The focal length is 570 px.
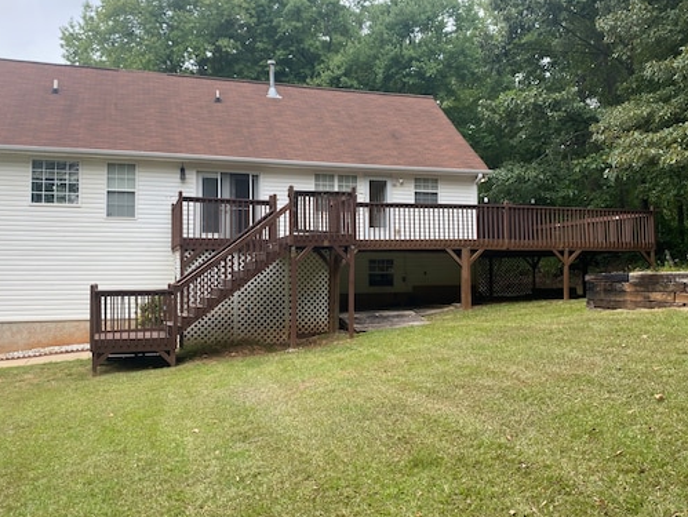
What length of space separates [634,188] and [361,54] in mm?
13786

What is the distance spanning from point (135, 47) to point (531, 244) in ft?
79.3

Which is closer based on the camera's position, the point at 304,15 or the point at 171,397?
the point at 171,397

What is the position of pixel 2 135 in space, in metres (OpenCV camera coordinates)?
(-7.67, -2.77, 13.06)

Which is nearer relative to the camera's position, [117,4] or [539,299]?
[539,299]

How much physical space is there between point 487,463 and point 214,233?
1023 cm

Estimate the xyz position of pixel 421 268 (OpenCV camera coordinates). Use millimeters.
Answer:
(2371, 286, 17460)

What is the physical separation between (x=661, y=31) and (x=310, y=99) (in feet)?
33.3

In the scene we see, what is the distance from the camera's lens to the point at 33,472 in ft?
15.3

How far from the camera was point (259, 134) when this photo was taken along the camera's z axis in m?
15.6

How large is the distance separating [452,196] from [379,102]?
5063mm

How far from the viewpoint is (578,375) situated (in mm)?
5466

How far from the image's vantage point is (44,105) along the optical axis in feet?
48.6

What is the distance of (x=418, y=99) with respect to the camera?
1964cm

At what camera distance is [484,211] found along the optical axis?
1358cm

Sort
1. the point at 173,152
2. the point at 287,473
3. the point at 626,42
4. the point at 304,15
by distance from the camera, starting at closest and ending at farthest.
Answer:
the point at 287,473 → the point at 173,152 → the point at 626,42 → the point at 304,15

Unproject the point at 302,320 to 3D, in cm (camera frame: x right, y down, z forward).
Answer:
(-93, 140, 1306)

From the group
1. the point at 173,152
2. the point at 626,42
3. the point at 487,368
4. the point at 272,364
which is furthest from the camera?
the point at 626,42

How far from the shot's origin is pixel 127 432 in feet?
18.2

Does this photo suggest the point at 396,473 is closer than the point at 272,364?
Yes

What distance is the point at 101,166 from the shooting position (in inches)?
540

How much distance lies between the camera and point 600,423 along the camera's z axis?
4212 millimetres

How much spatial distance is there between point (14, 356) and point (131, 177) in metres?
4.67
